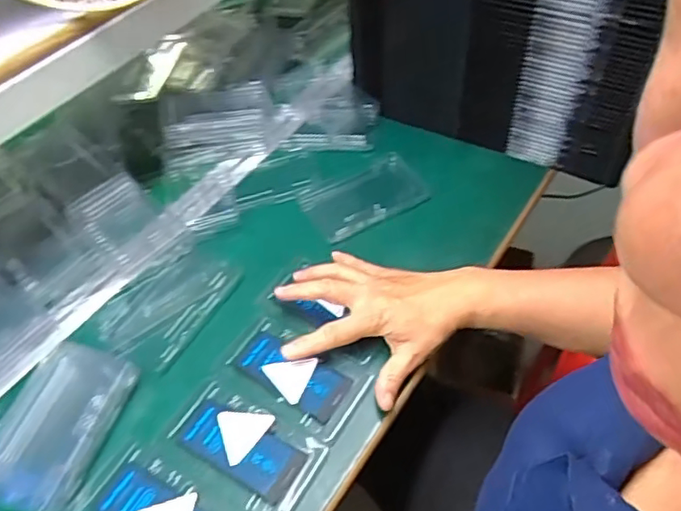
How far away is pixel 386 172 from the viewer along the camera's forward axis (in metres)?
0.671

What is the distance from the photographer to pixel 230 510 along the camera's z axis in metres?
0.439

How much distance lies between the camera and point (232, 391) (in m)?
0.501

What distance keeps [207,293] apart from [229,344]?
65 mm

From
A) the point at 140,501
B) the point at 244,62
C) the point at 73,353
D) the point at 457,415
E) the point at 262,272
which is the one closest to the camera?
the point at 140,501

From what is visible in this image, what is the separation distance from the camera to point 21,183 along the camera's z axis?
0.660 m

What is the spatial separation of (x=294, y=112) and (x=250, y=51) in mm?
106

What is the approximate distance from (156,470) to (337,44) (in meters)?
0.613

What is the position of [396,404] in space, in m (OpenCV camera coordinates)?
(0.047, 0.125, 0.490)

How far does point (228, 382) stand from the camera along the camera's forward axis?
507 mm

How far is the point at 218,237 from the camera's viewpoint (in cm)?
61.9

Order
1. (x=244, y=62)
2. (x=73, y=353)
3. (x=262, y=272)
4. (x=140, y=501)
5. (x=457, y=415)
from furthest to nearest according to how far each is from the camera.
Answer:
(x=244, y=62) > (x=457, y=415) > (x=262, y=272) > (x=73, y=353) > (x=140, y=501)

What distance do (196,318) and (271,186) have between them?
0.184 metres

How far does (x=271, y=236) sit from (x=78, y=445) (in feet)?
0.894

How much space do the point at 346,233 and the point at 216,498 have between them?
286 millimetres

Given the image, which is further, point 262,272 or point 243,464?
point 262,272

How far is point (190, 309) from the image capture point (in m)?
0.558

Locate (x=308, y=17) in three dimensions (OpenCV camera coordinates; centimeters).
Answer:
(-5.1, -37.4, 91.6)

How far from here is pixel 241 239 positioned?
0.622m

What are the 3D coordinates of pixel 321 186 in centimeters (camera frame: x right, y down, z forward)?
(-2.1, -7.8, 66.1)

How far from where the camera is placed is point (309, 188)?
65.8 centimetres

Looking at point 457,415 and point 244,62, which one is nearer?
point 457,415

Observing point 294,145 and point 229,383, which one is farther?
point 294,145
